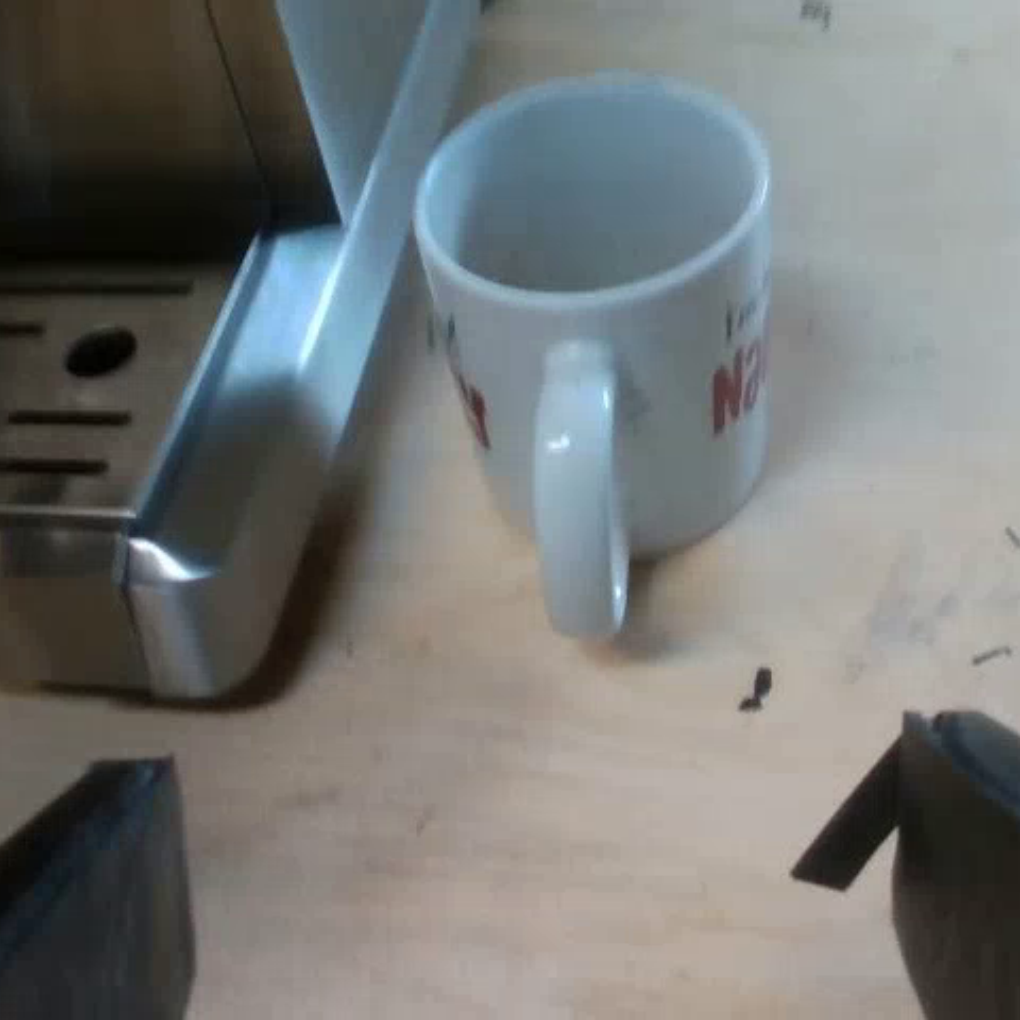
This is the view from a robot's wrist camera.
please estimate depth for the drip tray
330mm.
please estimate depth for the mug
273mm.
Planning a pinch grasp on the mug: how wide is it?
77mm.
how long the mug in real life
137mm.
